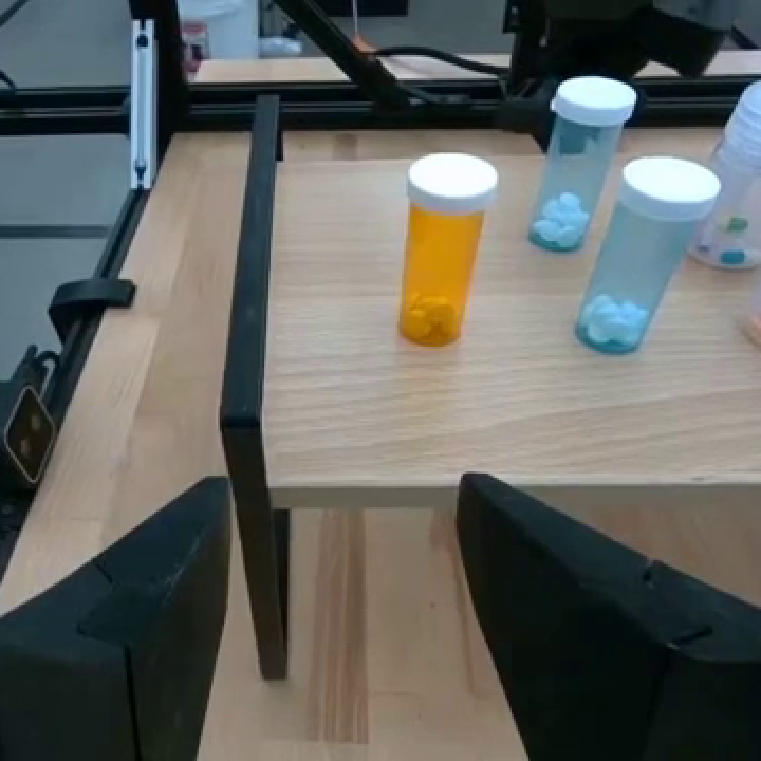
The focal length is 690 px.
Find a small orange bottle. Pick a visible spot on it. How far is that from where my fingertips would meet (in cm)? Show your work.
Where the fingertips would meet: at (345, 499), depth ≈ 10.9 cm
Small orange bottle: at (451, 178), depth ≈ 20.4 cm
Ahead = object depth - fingertip depth = 20.4 - 10.9 = 9.5 cm
Right of the fingertips ≈ 4.1 cm
Down from the fingertips ≈ -8.0 cm
Distance = √(ahead² + right² + down²) = √(9.5² + 4.1² + (-8.0)²) = 13.1 cm
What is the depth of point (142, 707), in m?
0.061
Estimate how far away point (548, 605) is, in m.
0.077
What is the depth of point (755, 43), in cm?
265.8
